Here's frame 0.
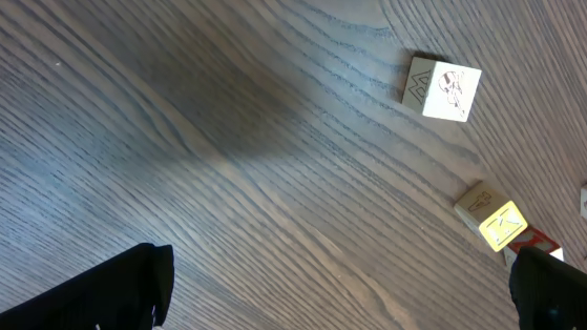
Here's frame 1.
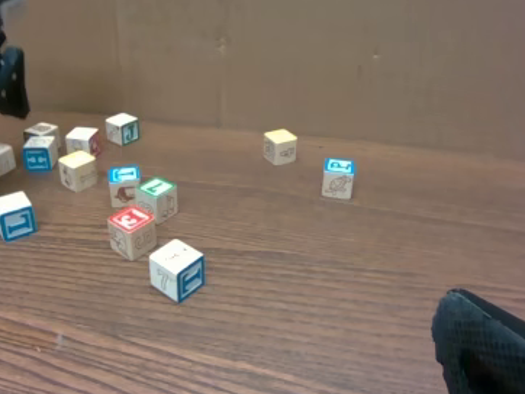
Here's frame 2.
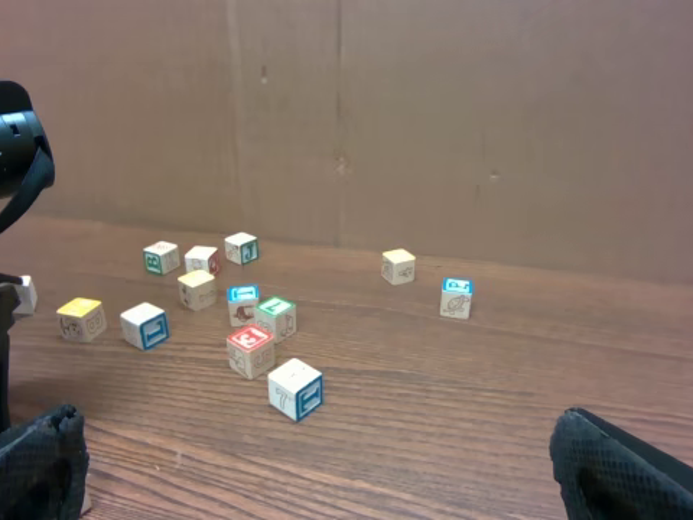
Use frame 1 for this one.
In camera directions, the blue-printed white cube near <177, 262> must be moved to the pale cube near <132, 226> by 4.0 centimetres to the left, 1.9 centimetres up and 4.2 centimetres forward.
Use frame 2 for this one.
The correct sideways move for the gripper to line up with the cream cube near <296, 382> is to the left.
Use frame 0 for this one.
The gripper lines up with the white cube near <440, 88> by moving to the right.
